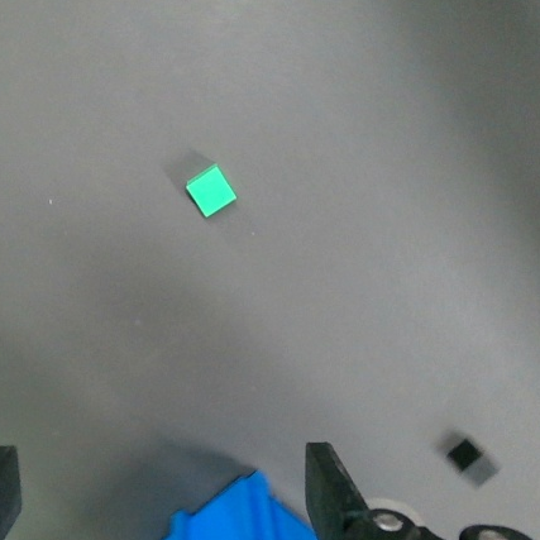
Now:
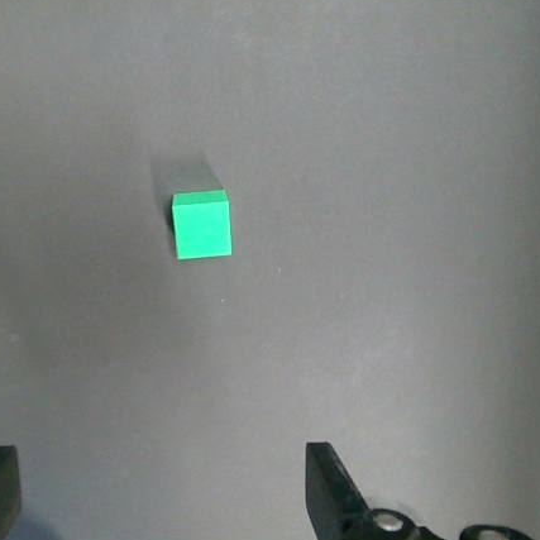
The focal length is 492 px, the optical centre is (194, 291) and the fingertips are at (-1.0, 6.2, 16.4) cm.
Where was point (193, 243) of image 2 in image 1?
[210, 202]
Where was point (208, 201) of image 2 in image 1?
[206, 172]
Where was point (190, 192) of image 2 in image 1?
[196, 175]
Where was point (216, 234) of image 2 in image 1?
[222, 190]
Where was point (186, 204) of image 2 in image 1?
[194, 181]
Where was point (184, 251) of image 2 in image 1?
[207, 210]
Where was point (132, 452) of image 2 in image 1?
[249, 369]
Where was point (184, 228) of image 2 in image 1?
[200, 196]
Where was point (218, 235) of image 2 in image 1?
[223, 190]
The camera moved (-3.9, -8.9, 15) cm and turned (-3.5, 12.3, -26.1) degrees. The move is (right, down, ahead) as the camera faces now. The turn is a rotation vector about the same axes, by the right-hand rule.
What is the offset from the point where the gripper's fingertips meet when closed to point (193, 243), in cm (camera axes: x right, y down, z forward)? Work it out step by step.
In image 1: (210, 202)
Lens distortion: small
Corrected for the turn = (210, 202) rotated by (3.5, -12.3, 26.1) degrees = (152, 163)
Shift in y = 163 - 243 = -80 px
Pixels from centre = 163 - 291 = -128 px
Depth = (focal length * move down - pixels from centre * move ahead) / shift = (492 * (-8.9) - (-128) * 15) / (-80) = (-4378.8 - (-1920)) / (-80) = -2458.8 / (-80) = 30.7 cm
Right of the camera = (x - centre x) * depth / focal length = (193 - 194) * 30.7 / 492 = -0.1 cm
Down from the camera = (y - centre y) * depth / focal length = (243 - 291) * 30.7 / 492 = -3.0 cm
Offset = (right, down, depth) - fingertips = (-0.1, -3.0, 30.7) - (-1.0, 6.2, 16.4) = (0.9, -9.2, 14.3) cm
Between the fingers? no
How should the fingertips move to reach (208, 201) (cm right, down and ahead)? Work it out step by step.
In image 1: (206, 172)
Lens distortion: small
Corrected for the turn = (206, 172) rotated by (3.5, -12.3, 26.1) degrees = (162, 134)
Shift in y = 134 - 201 = -67 px
Pixels from centre = 134 - 291 = -157 px
Depth = (focal length * move down - pixels from centre * move ahead) / shift = (492 * (-8.9) - (-157) * 15) / (-67) = (-4378.8 - (-2355)) / (-67) = -2023.8 / (-67) = 30.2 cm
Right of the camera = (x - centre x) * depth / focal length = (208 - 194) * 30.2 / 492 = 0.9 cm
Down from the camera = (y - centre y) * depth / focal length = (201 - 291) * 30.2 / 492 = -5.5 cm
Offset = (right, down, depth) - fingertips = (0.9, -5.5, 30.2) - (-1.0, 6.2, 16.4) = (1.9, -11.7, 13.8) cm
Between the fingers? no
